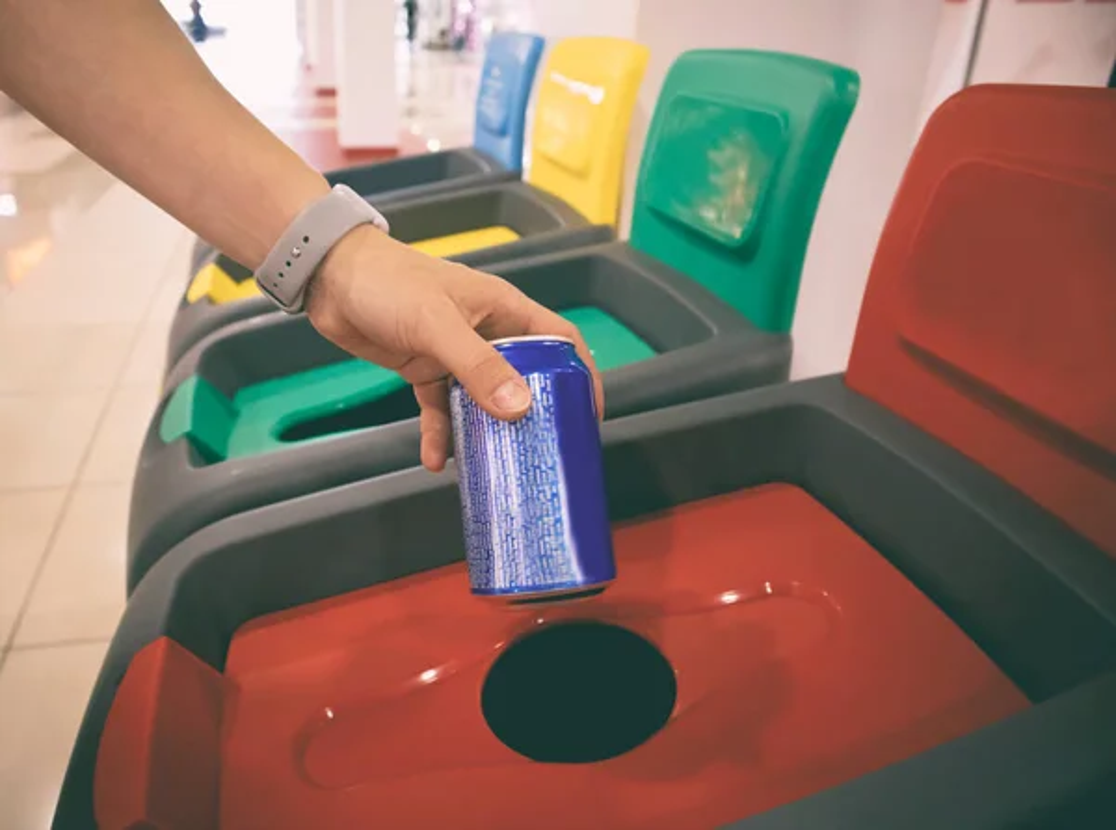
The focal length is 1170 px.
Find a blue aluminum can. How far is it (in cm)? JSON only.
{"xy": [534, 482], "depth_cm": 49.2}
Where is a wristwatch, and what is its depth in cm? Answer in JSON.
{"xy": [311, 244], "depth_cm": 54.6}
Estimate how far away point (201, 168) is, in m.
0.55
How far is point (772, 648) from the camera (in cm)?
58.8
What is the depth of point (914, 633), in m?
0.58
